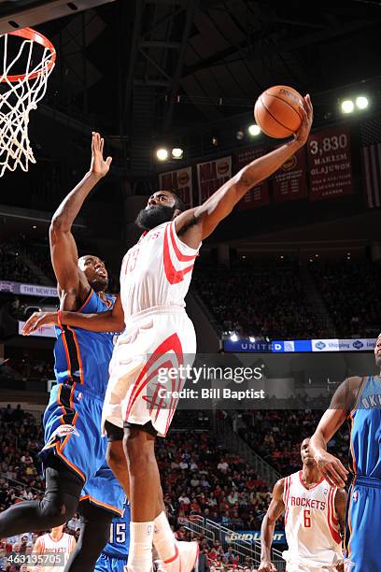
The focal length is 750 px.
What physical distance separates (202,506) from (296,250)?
12.8 metres

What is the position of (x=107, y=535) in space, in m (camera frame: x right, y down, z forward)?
(-0.46, 1.40, 4.20)

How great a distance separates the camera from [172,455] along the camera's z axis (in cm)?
1998

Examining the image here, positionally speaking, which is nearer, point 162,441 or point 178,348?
point 178,348

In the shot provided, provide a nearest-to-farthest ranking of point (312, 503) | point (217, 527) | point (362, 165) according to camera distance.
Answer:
point (312, 503) → point (217, 527) → point (362, 165)

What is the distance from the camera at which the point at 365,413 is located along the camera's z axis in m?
4.12

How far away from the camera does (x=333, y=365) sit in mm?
24266

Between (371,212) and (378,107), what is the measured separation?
10.6 ft

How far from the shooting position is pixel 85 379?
4480 millimetres

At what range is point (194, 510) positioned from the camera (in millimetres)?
16781

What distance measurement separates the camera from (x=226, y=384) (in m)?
11.5

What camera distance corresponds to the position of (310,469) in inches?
278

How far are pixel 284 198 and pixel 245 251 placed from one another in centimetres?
568

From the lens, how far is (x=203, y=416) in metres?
22.5

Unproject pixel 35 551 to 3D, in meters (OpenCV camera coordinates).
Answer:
(-1.80, 3.10, 8.72)

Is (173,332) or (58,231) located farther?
(58,231)

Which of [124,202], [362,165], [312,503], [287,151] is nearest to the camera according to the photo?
[287,151]

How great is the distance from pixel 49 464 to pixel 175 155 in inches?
831

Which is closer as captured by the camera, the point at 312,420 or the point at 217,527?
the point at 217,527

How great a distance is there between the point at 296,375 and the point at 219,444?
407 centimetres

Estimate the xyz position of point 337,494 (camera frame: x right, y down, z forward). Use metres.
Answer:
(1.39, 1.97, 7.04)

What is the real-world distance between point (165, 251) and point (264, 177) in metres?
0.59

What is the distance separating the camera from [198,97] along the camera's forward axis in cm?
2480
